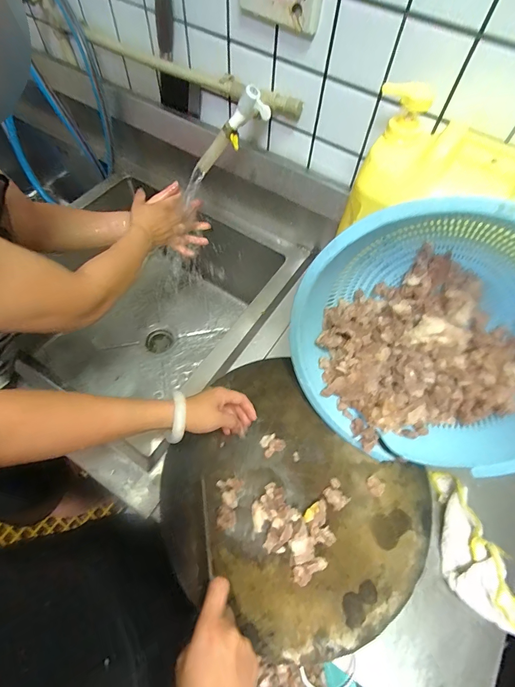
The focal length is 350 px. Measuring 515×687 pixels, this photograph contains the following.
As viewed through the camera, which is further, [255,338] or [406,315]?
[255,338]

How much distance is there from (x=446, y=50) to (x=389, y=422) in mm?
535

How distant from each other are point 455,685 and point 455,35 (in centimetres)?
85.7

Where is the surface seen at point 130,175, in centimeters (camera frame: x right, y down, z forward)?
(-34.5, -45.5, 93.7)

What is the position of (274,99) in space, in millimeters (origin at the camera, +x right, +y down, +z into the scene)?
(31, -438, 619)

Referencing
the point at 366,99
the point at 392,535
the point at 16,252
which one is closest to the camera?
the point at 16,252

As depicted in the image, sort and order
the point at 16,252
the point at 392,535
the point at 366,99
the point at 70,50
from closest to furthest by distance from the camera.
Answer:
the point at 16,252
the point at 392,535
the point at 366,99
the point at 70,50

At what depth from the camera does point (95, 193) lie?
0.898m

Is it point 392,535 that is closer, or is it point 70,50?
point 392,535

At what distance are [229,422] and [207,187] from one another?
0.569 metres

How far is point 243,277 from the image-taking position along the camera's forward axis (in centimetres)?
126.7

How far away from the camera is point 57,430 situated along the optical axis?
1.183 feet

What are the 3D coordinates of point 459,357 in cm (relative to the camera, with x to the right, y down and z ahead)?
(30.5, 2.1, 52.0)

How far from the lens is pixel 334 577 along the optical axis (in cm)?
46.4

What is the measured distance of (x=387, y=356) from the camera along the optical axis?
0.528 meters

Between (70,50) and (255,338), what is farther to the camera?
(70,50)

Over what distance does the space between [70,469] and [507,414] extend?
84.3 cm

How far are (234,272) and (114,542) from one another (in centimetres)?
95.1

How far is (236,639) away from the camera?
33.7 cm

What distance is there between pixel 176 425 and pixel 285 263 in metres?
0.471

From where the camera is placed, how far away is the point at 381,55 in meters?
0.506

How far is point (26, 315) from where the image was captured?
409mm

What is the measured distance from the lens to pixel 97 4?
2.656 ft
